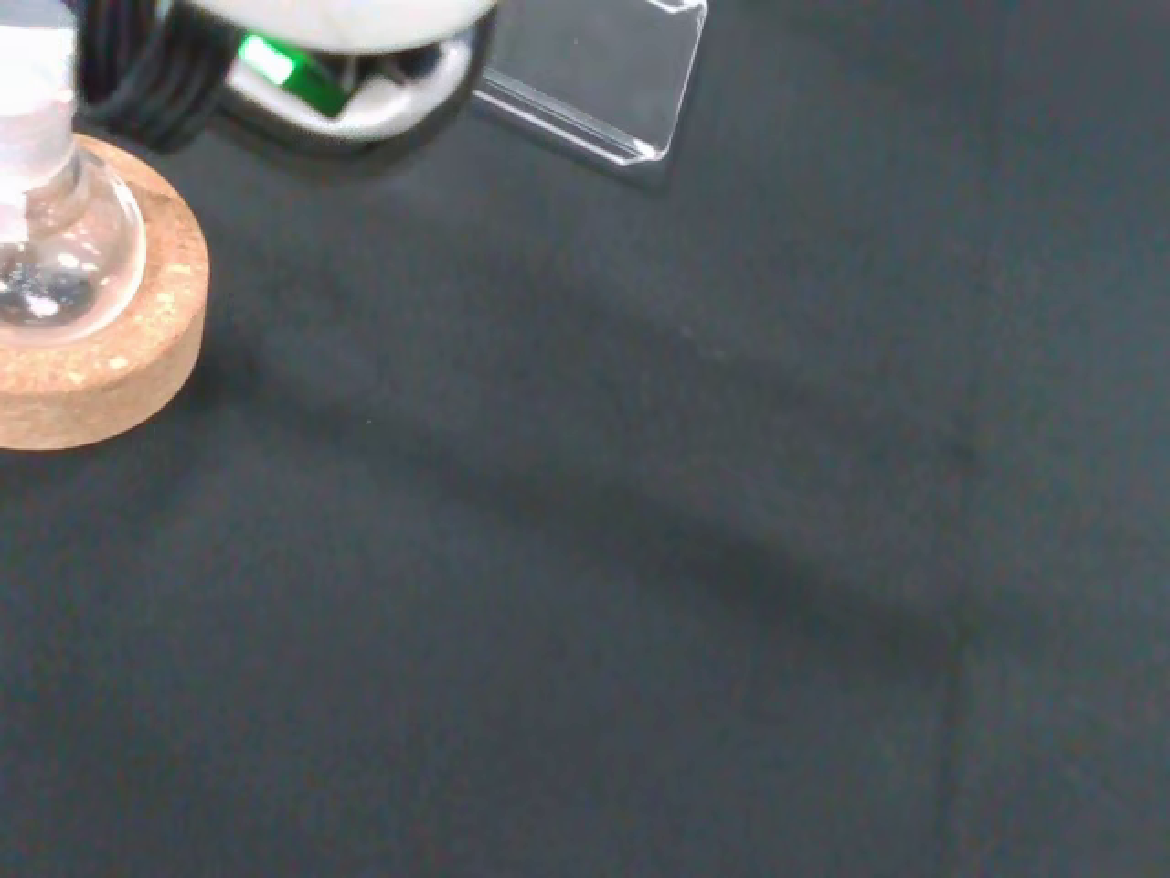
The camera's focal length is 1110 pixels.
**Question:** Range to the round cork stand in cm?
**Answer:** 26.7 cm

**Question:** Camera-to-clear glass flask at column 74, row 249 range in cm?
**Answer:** 26.1 cm

